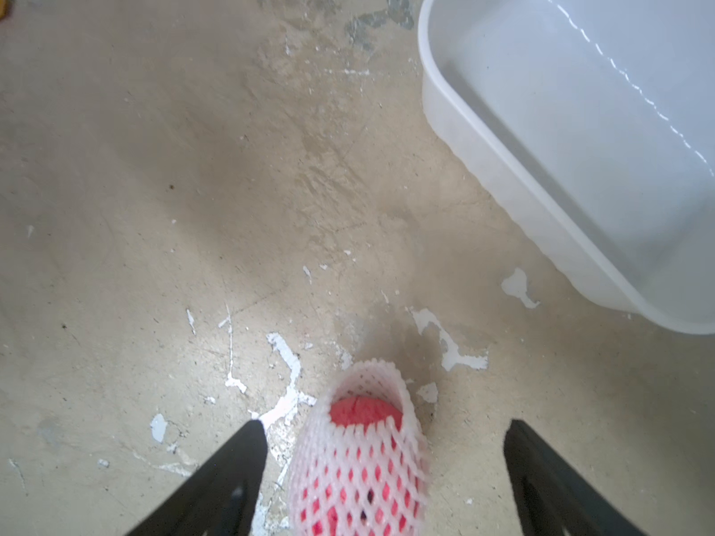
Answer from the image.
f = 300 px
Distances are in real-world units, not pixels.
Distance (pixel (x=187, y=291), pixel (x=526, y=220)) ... 24 cm
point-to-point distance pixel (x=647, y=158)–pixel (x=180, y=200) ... 35 cm
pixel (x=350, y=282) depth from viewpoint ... 22 cm
